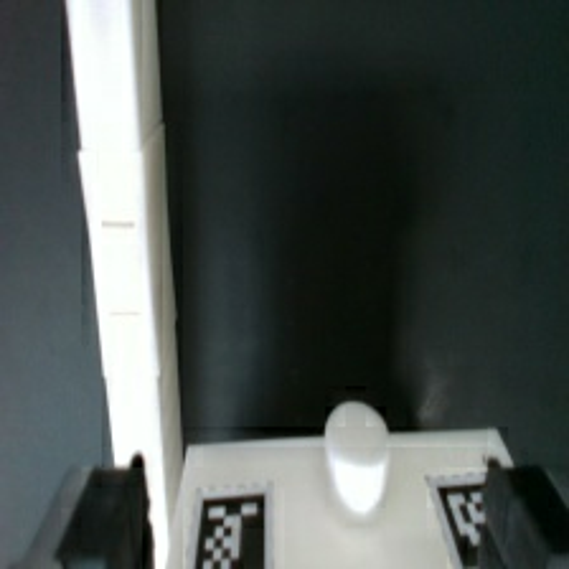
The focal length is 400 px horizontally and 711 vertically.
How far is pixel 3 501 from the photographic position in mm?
205

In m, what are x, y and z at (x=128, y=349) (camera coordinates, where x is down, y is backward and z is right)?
(0.015, -0.155, -0.062)

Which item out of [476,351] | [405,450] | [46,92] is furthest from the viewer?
[476,351]

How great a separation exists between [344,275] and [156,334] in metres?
0.08

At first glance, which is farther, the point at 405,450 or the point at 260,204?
the point at 260,204

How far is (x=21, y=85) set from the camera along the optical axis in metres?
0.16

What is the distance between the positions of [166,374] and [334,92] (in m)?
0.10

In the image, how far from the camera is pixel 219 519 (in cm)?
12.3

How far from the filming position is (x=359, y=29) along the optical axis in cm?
16.0

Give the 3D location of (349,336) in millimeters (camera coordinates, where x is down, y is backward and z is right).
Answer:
(15, -191, 29)

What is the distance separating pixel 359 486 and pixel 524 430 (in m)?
0.14

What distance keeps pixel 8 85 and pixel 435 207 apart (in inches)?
7.08

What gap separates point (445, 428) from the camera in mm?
204

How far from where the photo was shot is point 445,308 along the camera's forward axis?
18.9 cm

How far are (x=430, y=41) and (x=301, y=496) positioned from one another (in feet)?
0.37

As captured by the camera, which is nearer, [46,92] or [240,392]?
[46,92]

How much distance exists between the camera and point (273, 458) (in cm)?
13.8

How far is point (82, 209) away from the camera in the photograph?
0.568 feet

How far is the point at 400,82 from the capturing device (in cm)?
16.6

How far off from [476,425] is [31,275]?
0.706 ft

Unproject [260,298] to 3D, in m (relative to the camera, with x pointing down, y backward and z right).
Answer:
(0.005, -0.185, -0.013)

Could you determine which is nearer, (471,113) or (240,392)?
(471,113)

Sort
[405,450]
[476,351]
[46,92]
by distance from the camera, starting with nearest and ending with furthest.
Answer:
[405,450]
[46,92]
[476,351]
